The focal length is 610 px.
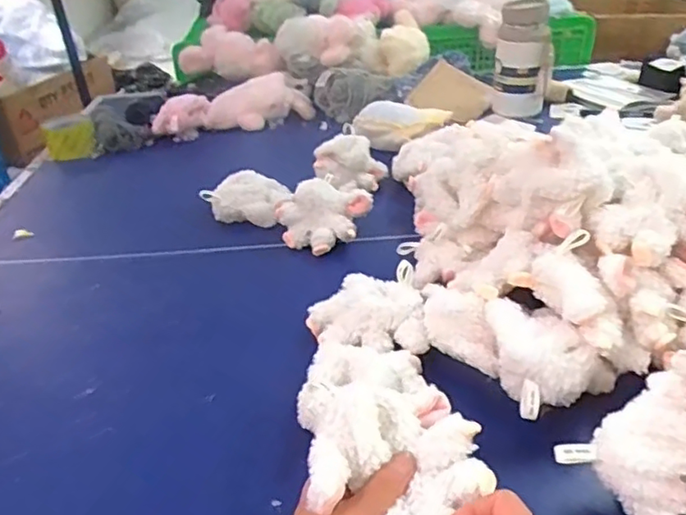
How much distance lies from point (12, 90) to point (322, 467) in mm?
2357

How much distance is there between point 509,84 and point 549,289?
697mm

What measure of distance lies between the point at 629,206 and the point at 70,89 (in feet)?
8.03

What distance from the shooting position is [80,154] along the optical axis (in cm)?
109.5

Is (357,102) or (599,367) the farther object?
(357,102)

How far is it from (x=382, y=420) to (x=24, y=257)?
0.60 meters

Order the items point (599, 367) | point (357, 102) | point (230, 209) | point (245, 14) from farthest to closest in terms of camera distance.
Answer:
point (245, 14), point (357, 102), point (230, 209), point (599, 367)

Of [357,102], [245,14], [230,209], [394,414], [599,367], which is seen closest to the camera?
[394,414]

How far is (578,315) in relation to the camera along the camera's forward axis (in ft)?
1.69

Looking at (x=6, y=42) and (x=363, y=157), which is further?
(x=6, y=42)

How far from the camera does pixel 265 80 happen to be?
1215mm

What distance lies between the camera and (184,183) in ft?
3.34

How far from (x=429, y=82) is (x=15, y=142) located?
1863mm

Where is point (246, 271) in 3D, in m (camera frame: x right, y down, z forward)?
(-0.123, 0.017, 0.773)

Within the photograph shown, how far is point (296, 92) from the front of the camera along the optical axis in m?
1.22

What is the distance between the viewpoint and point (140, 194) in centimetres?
98.2

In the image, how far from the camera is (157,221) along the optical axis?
0.94 m

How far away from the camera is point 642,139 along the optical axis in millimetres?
660

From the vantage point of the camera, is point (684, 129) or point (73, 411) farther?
point (684, 129)

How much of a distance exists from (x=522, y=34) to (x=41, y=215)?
86.7cm

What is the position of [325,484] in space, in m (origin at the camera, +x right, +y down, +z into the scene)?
(-0.011, 0.143, 0.383)

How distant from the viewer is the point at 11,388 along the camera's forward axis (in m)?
0.60

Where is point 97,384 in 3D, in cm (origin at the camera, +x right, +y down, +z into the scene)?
(-24.2, 12.5, 59.9)
